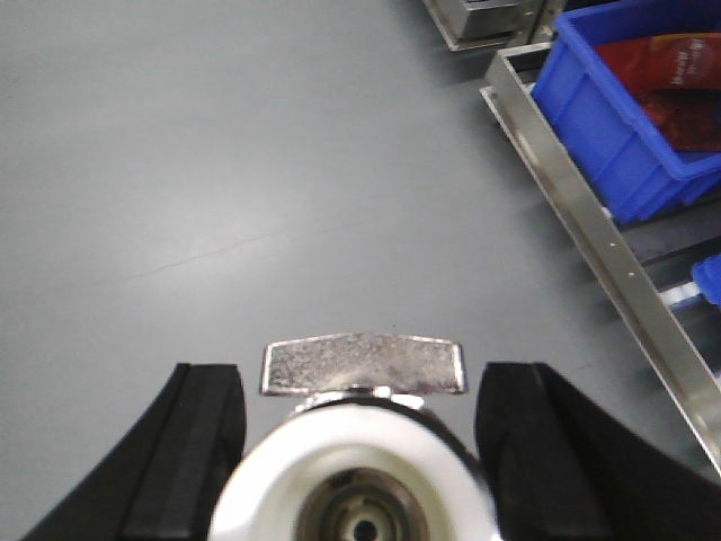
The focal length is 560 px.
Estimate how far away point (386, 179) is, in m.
1.416
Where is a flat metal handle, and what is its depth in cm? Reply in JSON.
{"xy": [363, 363], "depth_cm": 13.7}
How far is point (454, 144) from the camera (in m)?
1.497
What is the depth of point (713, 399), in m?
1.011
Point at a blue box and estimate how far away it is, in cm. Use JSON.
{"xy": [631, 107], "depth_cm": 112.7}
